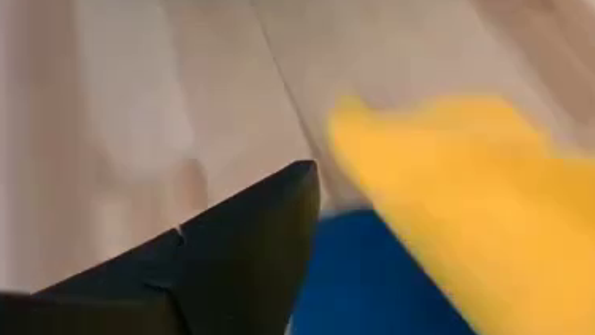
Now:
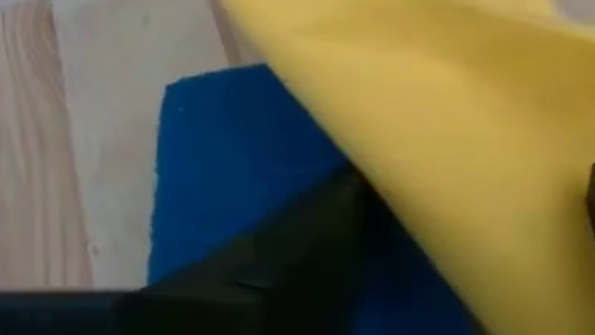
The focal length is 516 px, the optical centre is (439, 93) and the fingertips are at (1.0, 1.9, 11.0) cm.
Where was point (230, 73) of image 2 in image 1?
[345, 219]
